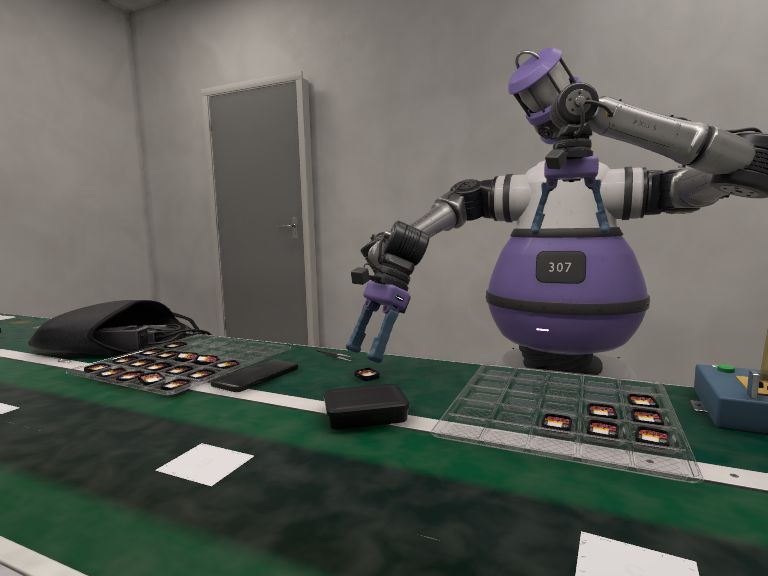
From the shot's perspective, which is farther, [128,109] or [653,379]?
[128,109]

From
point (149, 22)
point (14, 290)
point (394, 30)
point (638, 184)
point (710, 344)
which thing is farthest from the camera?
point (149, 22)

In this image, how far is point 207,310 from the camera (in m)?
3.908

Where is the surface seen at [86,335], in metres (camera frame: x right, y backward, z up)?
(-0.653, -1.008, -0.104)

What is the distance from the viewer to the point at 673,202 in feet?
3.444

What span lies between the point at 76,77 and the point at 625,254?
13.108 ft

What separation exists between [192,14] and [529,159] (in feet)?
9.280

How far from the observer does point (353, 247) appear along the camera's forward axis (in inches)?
127.92

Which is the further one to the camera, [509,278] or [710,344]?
[710,344]

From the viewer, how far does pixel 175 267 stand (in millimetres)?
3992

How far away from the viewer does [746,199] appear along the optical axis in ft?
7.549

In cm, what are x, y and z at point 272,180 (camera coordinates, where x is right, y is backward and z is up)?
(-80.5, -331.3, 77.6)

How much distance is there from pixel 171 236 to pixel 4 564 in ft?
12.912

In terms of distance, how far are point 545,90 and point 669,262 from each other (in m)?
1.818

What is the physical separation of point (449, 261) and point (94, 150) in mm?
2898

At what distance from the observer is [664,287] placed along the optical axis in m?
2.500

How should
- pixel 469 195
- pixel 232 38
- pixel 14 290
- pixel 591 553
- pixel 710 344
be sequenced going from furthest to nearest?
pixel 232 38
pixel 14 290
pixel 710 344
pixel 469 195
pixel 591 553

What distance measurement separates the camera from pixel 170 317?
1.237 m

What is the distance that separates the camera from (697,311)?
96.57 inches

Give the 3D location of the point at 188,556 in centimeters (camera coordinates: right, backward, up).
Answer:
(-17.0, -40.0, -23.4)

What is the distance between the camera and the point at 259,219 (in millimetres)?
3409

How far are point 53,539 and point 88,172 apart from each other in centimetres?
386.5

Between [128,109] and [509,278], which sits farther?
[128,109]
